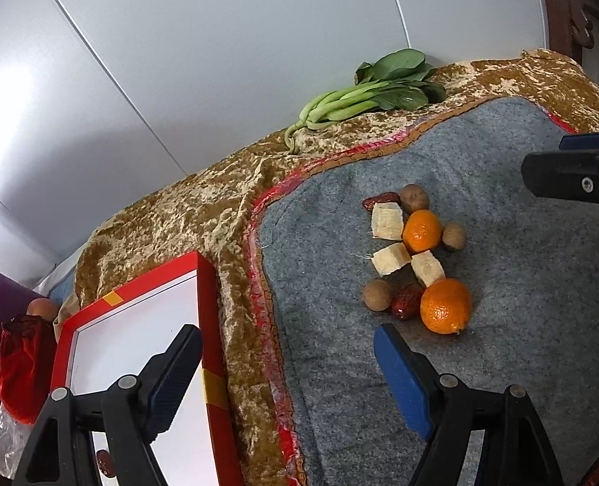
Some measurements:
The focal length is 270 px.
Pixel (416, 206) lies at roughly 19.2 cm from the camera.
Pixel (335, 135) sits 30.9 cm from the camera.
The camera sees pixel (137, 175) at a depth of 35.4 cm.
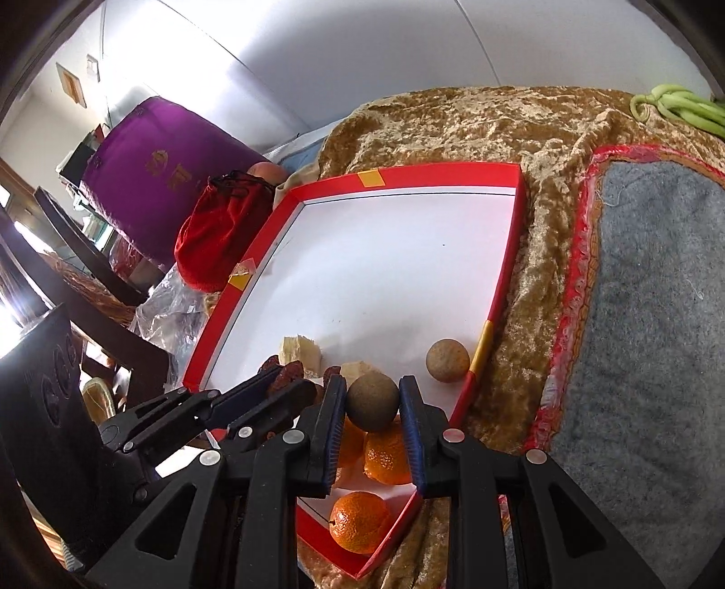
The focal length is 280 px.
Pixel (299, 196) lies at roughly 31.0 cm from the camera.
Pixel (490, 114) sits 20.8 cm from the camera.
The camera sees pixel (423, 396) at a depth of 14.4 cm.
